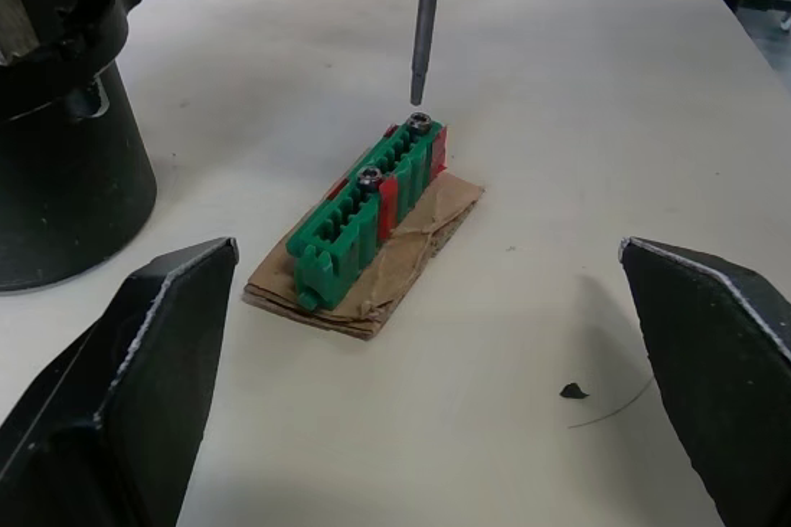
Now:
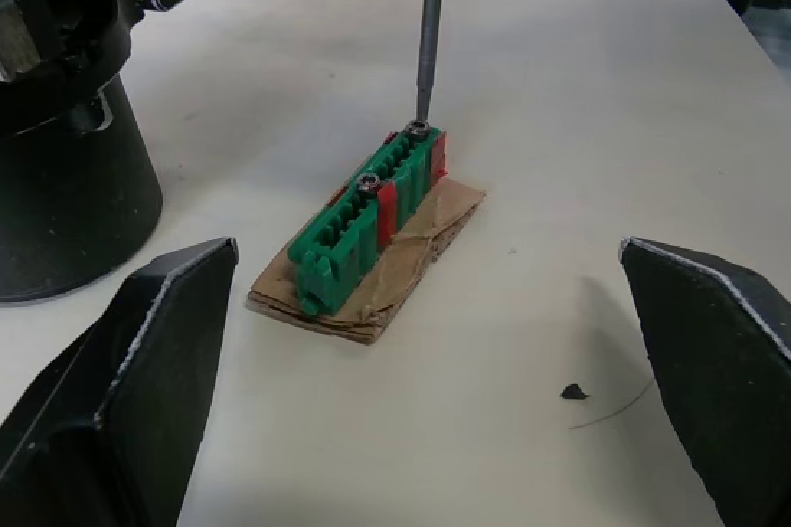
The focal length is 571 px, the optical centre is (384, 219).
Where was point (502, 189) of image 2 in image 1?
[501, 184]
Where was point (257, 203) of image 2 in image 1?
[253, 194]
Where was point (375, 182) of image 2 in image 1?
[376, 176]
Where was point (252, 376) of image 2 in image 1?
[249, 370]
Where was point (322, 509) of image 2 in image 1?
[320, 505]
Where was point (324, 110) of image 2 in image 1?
[322, 100]
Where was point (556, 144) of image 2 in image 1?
[555, 141]
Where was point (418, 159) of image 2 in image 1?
[419, 153]
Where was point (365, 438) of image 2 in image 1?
[364, 434]
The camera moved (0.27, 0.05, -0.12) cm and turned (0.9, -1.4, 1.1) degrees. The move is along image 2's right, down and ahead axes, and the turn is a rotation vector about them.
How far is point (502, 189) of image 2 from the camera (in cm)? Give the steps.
In image 1: (501, 184)
Lens distortion: small
Without the rotation = (501, 184) rotated by (-0.9, 1.4, -1.1) degrees = (515, 190)
Parallax in x = 515 - 502 = 13 px
Pixels from centre = 515 - 384 = 131 px
Depth = (focal length * move right - pixels from centre * move ahead) / parallax = (571 * 0.27 - 131 * (-0.12)) / 13 = (154.17 - (-15.72)) / 13 = 169.89 / 13 = 13.1 cm
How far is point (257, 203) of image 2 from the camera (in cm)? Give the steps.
In image 1: (253, 194)
Lens distortion: small
Without the rotation = (253, 194) rotated by (-0.9, 1.4, -1.1) degrees = (267, 205)
Parallax in x = 267 - 257 = 10 px
Pixels from centre = 267 - 384 = -117 px
Depth = (focal length * move right - pixels from centre * move ahead) / parallax = (571 * 0.27 - (-117) * (-0.12)) / 10 = (154.17 - 14.04) / 10 = 140.13 / 10 = 14.0 cm
